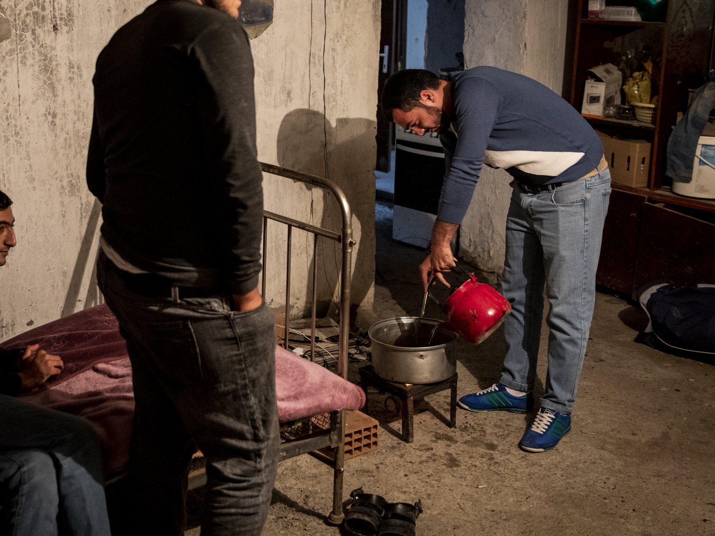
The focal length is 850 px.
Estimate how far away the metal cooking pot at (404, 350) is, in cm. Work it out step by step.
Opposite edges: (368, 335), (458, 335)
Actual size ≈ 38.5 cm
Size in the image = 458 − 368 = 90 px
Depth = focal length × actual size ÷ size in the image = 850 × 38.5 ÷ 90 = 363.6 cm
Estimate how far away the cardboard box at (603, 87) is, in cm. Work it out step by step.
Opposite edges: (601, 64), (601, 117)
Actual size ≈ 35.4 cm
Size in the image = 117 − 64 = 53 px
Depth = focal length × actual size ÷ size in the image = 850 × 35.4 ÷ 53 = 567.7 cm
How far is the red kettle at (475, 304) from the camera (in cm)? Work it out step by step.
Opposite edges: (489, 285), (453, 331)
Actual size ≈ 24.6 cm
Size in the image = √((489 − 453)² + (331 − 285)²) = 58 px
Depth = focal length × actual size ÷ size in the image = 850 × 24.6 ÷ 58 = 360.5 cm
